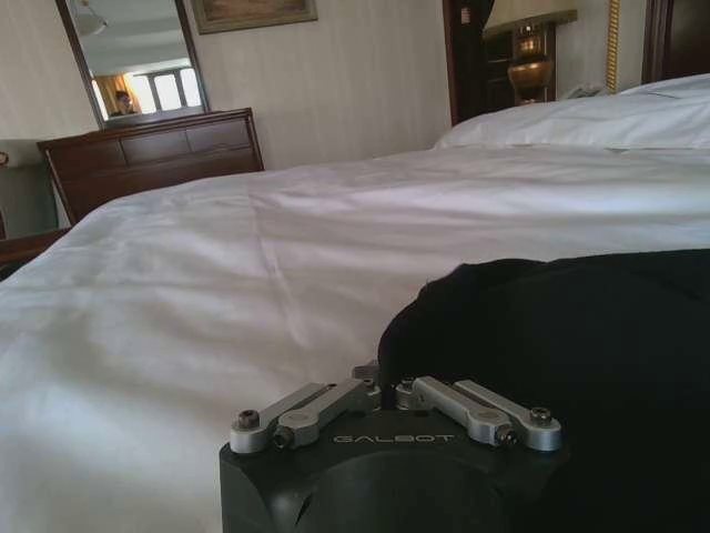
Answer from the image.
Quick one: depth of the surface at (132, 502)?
180 mm
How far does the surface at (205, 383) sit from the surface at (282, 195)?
583 mm
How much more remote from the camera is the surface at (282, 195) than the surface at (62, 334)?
443 mm
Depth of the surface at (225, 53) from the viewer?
2914 mm
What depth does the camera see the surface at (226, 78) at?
2958 mm
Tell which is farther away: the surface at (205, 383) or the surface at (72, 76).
the surface at (72, 76)
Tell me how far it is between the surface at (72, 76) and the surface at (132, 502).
3294 mm
